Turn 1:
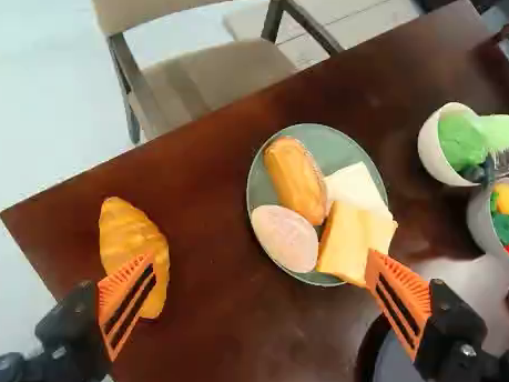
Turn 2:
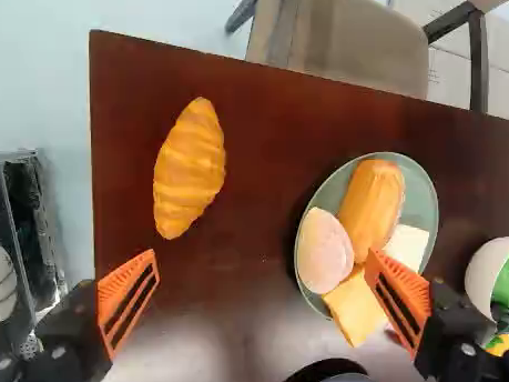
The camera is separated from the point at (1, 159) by 62 centimeters.
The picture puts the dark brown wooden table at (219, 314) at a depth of 34 centimeters.
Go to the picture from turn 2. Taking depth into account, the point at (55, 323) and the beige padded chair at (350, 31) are 75 centimeters apart.
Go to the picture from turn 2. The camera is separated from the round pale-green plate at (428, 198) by 40 centimeters.
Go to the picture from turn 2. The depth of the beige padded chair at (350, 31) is 64 centimeters.
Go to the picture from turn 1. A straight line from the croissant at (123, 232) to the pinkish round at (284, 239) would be 19 centimeters long.
